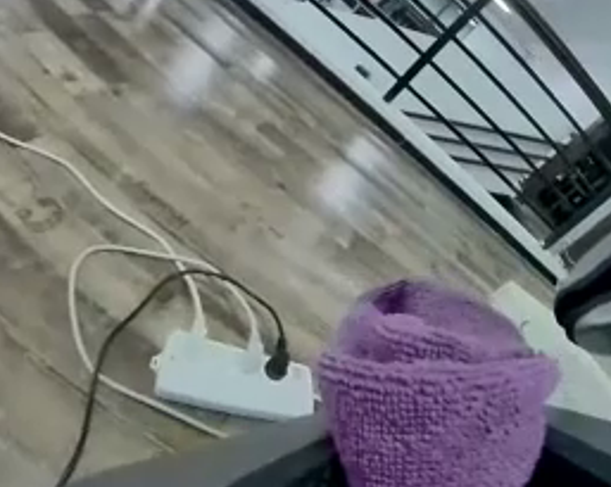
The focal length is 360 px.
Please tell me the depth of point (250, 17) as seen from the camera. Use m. 1.739 metres.
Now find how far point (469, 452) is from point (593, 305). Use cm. 12.2 centimetres.
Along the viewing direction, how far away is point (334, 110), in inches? 62.2 inches.
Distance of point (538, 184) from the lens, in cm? 279.5 centimetres.
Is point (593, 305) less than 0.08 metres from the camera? No.
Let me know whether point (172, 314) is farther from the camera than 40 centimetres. Yes.
